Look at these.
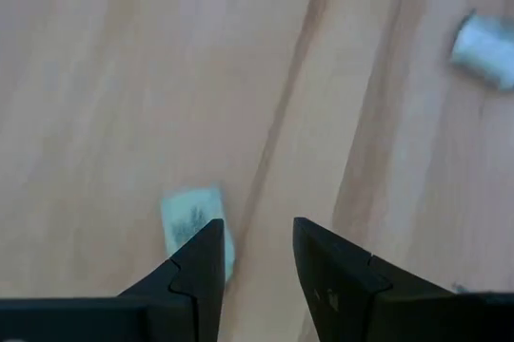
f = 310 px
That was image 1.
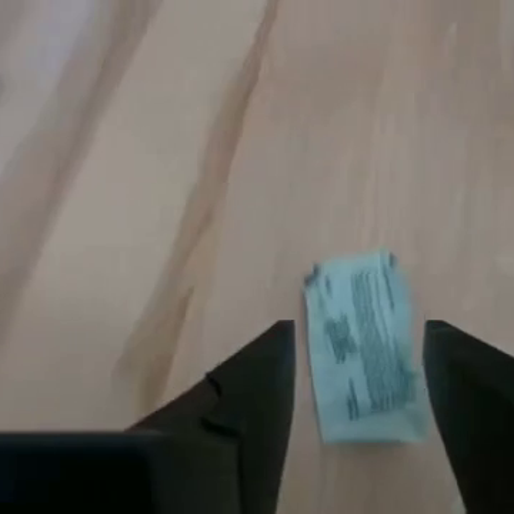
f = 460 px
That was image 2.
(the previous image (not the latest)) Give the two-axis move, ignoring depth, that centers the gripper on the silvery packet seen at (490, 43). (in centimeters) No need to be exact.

Jog 14cm to the right and 7cm up.

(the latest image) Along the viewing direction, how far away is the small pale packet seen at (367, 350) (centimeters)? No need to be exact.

I'd estimate 14cm.

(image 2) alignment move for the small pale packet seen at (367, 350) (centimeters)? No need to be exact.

The move is 1cm to the right and 2cm down.

